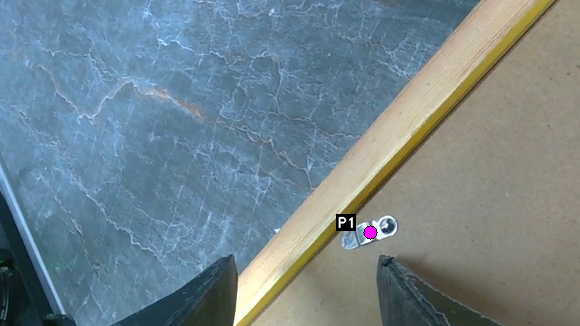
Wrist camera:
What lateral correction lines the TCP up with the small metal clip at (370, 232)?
That's 0.9 inches right.
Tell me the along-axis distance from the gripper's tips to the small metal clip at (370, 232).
Approximately 0.6 inches.
